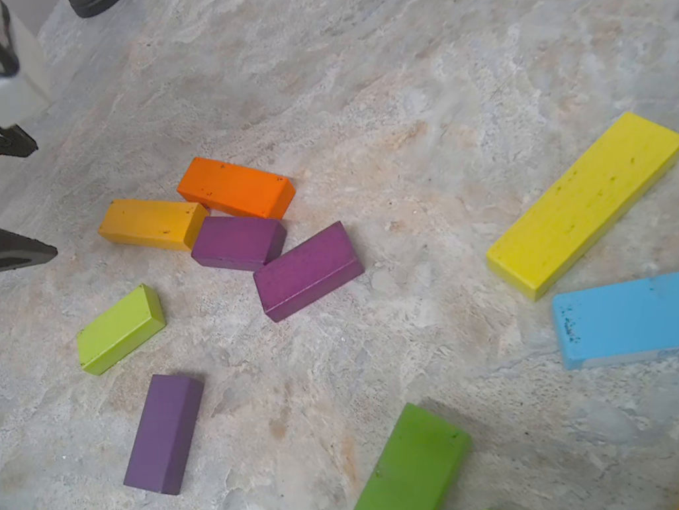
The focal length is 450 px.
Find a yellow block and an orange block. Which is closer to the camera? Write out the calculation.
Yellow block: pixel (634, 150), depth ≈ 20.3 cm
Orange block: pixel (232, 189), depth ≈ 30.6 cm
Depths: 20.3 < 30.6
Closer to the camera: yellow block
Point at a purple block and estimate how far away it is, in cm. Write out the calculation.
Location: (298, 277)
Edges: (261, 300), (352, 246)
Size in the image = √((352 - 261)² + (300 - 246)²) = 106 px
Physical size ≈ 6.0 cm
Depth = focal length × physical size / size in the image = 450 × 6.0 / 106 = 25.5 cm
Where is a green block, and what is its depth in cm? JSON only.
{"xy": [396, 509], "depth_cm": 19.0}
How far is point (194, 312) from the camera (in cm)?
29.9
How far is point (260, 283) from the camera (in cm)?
26.5
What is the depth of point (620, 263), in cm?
20.1
